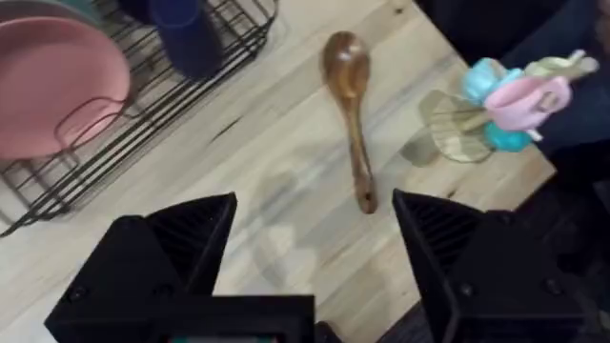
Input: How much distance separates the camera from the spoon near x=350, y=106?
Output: approximately 18.8 inches
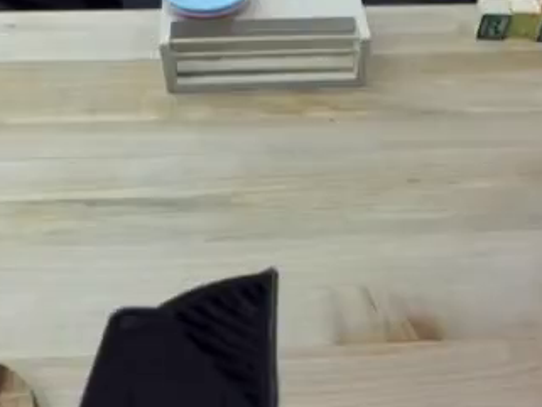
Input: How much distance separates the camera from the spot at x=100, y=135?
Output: approximately 21.1 inches
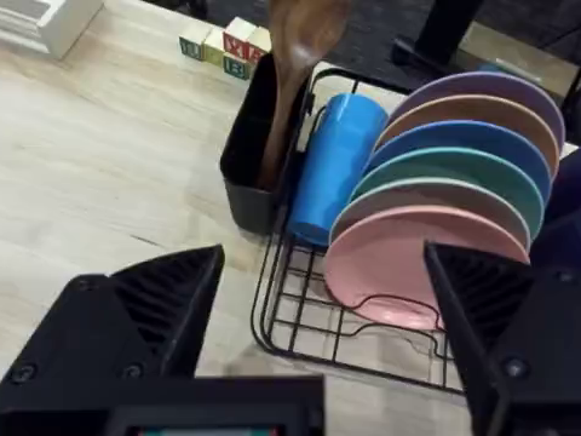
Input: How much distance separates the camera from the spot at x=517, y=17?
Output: approximately 80.3 inches
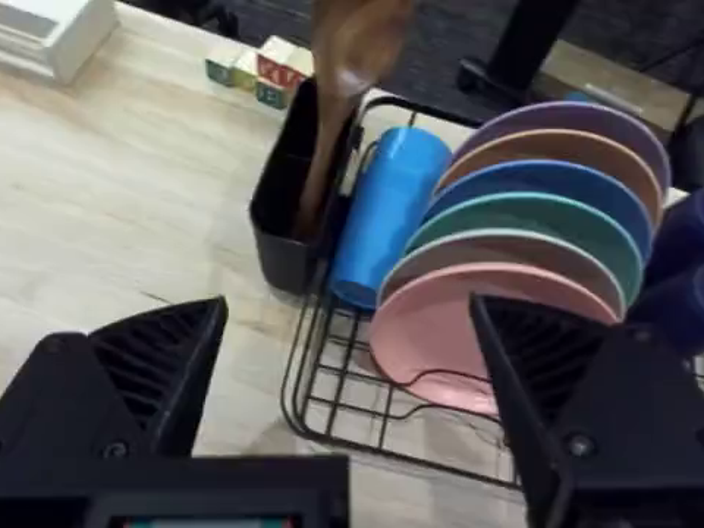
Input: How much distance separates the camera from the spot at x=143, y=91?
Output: approximately 22.0 inches
